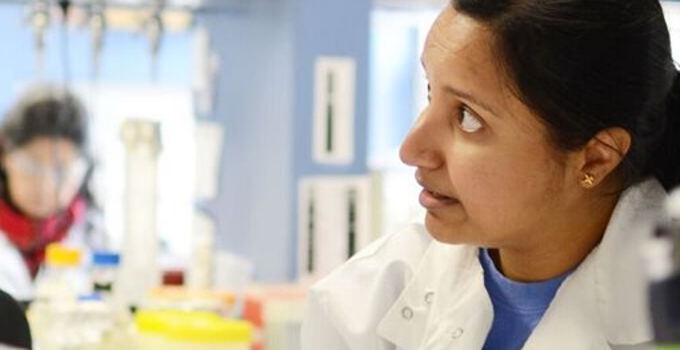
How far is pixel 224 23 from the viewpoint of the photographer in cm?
346

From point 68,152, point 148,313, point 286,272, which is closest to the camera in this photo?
point 148,313

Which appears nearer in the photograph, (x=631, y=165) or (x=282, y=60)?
(x=631, y=165)

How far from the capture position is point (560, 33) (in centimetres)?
151

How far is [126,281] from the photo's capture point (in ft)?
9.73

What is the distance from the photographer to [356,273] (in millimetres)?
1599

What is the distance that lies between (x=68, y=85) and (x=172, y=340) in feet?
4.89

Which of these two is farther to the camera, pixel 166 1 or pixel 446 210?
pixel 166 1

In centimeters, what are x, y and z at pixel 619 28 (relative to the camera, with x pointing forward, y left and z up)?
(153, -28, 15)

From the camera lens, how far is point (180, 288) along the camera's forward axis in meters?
2.92

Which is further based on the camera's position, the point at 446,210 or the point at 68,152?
the point at 68,152

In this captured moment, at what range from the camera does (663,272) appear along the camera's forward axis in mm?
750

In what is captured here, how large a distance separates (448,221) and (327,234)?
1.59 meters

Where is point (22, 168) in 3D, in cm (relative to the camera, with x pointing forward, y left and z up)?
(373, 82, 2)

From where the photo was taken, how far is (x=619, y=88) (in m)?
1.54

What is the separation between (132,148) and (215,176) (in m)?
0.38

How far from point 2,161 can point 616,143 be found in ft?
8.19

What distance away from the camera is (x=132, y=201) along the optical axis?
10.1ft

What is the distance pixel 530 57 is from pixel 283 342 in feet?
4.82

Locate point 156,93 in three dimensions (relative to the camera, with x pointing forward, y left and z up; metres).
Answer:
(3.51, 0.44, 0.20)

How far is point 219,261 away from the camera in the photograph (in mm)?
3175

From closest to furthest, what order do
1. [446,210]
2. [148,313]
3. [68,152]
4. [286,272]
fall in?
1. [446,210]
2. [148,313]
3. [286,272]
4. [68,152]

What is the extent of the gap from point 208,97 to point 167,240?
365 millimetres
